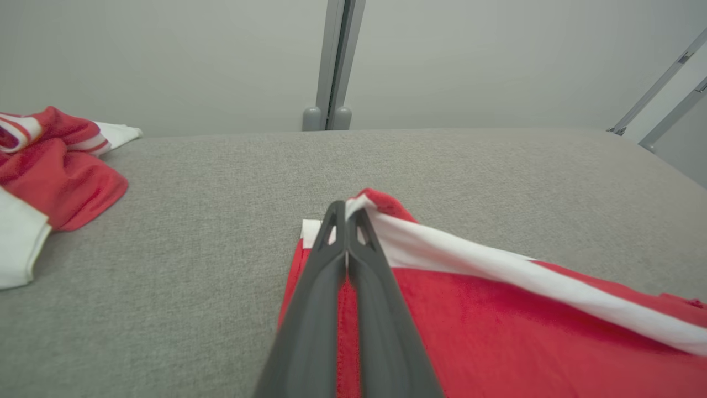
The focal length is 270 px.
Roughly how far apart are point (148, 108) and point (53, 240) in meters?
0.402

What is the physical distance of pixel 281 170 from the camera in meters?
0.241

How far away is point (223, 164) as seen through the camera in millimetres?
239

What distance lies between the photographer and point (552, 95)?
71.1 centimetres

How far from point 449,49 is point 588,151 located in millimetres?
323

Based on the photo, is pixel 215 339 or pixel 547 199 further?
pixel 547 199

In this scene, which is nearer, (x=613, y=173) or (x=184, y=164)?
(x=184, y=164)

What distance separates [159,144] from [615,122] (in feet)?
4.046

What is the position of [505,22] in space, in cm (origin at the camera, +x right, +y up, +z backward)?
(31.4, 34.5, -53.9)

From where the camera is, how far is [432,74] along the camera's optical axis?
1.921ft

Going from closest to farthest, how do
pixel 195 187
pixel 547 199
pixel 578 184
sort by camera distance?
pixel 195 187, pixel 547 199, pixel 578 184

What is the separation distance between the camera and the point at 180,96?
0.476 metres

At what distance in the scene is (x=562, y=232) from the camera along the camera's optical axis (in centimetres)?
23.7

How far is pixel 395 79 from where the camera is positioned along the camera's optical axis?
573mm

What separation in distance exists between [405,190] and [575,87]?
779 mm

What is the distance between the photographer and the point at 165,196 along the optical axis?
0.200m

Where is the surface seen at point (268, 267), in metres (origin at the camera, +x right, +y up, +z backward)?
(-0.052, -0.048, -0.170)

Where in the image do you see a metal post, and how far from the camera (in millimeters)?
(331,61), 514 millimeters
